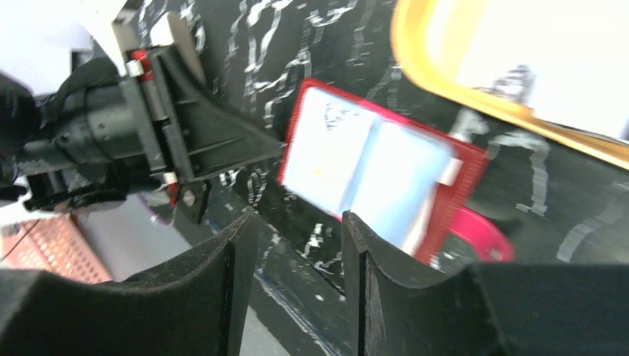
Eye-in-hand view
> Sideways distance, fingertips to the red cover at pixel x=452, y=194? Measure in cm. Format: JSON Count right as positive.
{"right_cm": 10.5}
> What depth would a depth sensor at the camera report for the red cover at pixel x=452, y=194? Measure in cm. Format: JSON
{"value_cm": 22.4}
